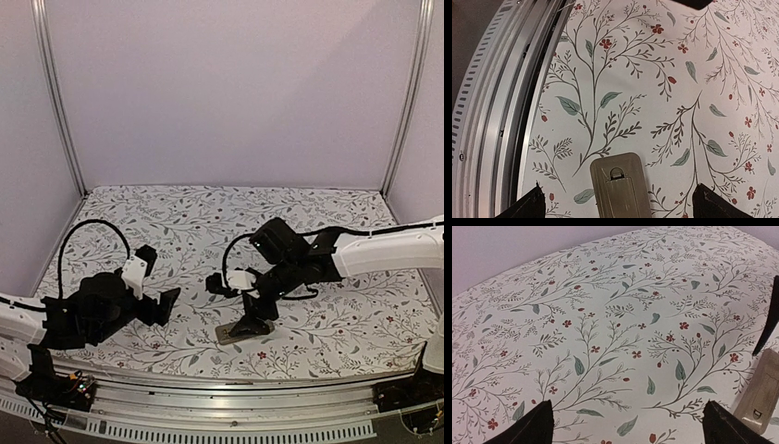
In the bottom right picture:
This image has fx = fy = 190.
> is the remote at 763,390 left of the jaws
no
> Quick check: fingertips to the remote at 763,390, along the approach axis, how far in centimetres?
6.6 centimetres
